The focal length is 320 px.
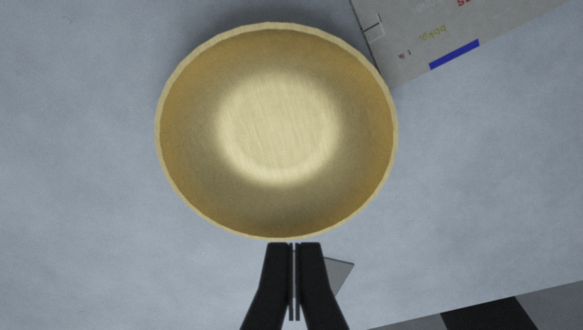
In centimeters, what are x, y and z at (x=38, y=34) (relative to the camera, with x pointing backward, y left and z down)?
(-19.1, 14.9, -7.6)

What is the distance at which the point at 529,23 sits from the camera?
0.635ft

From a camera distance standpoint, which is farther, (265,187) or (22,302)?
(22,302)

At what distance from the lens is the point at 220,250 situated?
283 millimetres

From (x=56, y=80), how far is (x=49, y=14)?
0.039 m

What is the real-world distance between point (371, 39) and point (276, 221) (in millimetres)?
137

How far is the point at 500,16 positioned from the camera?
0.598ft

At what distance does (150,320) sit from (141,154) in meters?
0.196

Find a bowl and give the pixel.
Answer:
(276,131)

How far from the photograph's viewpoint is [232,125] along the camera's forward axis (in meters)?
0.218

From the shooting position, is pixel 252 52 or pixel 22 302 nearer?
pixel 252 52

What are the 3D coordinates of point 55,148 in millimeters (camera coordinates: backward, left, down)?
(-228, 166, -12)

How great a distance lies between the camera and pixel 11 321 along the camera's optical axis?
0.326 metres

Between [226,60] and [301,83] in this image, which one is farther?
[301,83]

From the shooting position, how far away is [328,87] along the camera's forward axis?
8.03 inches

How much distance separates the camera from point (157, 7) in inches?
7.27

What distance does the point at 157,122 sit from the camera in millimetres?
183

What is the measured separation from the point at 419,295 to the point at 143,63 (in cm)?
31.3
